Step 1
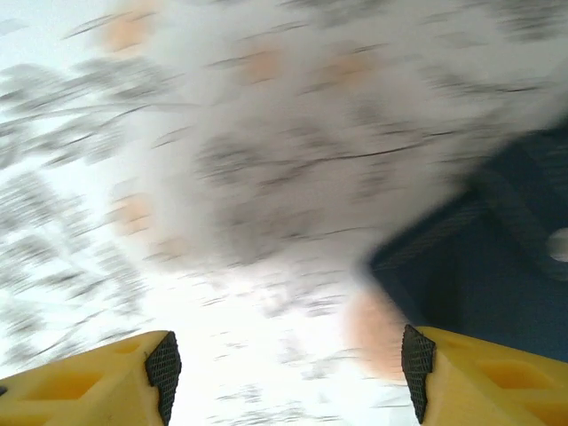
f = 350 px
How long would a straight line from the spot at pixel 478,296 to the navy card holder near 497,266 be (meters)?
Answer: About 0.012 m.
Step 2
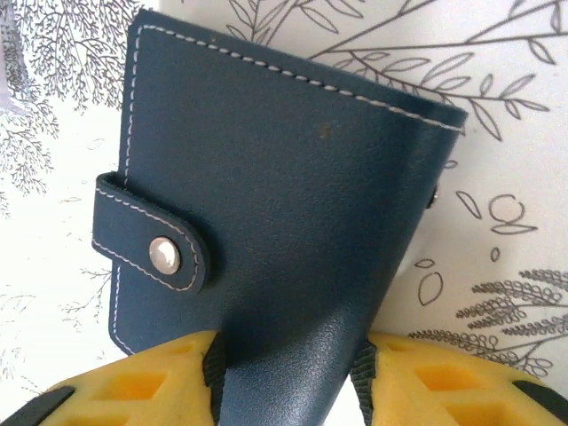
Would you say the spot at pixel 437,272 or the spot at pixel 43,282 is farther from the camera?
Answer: It would be the spot at pixel 43,282.
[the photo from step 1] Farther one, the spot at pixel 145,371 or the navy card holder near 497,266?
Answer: The navy card holder near 497,266 is the farther one.
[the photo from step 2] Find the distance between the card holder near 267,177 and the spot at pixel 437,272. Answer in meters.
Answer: ~0.043 m
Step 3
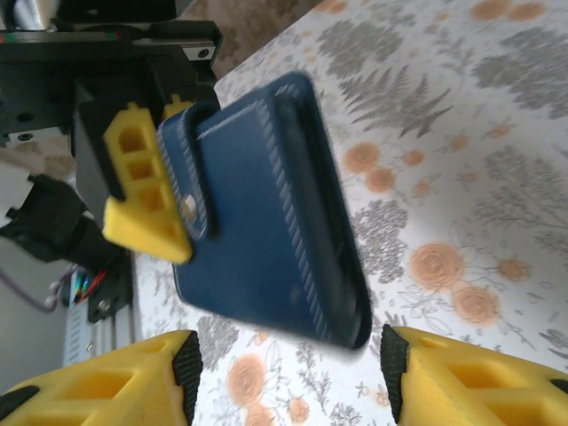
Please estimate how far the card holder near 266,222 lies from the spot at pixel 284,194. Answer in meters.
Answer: approx 0.012 m
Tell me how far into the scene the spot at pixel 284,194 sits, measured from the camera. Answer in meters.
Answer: I'd say 0.091 m.
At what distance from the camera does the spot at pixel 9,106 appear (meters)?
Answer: Roughly 0.129 m.
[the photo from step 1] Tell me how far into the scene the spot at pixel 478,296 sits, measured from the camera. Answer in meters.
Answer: I'd estimate 0.116 m.
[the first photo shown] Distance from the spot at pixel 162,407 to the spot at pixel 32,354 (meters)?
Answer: About 0.095 m, straight-line.
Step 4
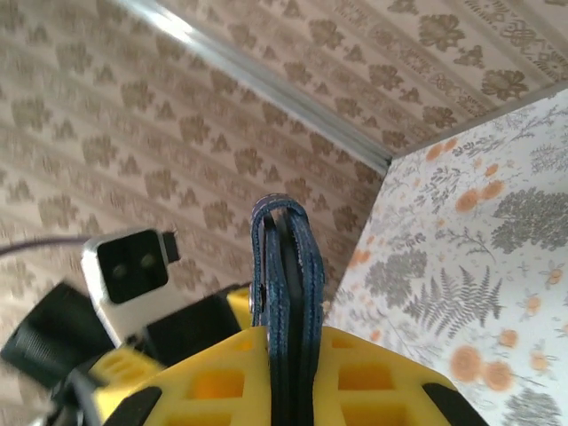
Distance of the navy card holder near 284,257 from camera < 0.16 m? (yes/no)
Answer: yes
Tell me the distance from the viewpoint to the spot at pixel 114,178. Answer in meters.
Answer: About 0.700 m.
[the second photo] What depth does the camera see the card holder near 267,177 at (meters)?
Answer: I'd estimate 0.070 m.
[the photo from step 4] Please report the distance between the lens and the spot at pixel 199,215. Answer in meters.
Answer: 0.744 m from the camera.
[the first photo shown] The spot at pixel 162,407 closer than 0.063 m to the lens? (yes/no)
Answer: no
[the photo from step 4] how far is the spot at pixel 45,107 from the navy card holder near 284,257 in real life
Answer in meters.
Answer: About 0.787 m, straight-line.
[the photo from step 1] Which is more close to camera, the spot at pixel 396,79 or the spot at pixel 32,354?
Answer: The spot at pixel 396,79 is closest.
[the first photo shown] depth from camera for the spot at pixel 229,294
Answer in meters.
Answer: I'd estimate 0.127 m.
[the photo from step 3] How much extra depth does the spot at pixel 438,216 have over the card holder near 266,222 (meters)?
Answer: By about 0.206 m.
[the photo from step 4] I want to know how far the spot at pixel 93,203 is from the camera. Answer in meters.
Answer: The depth is 0.682 m.
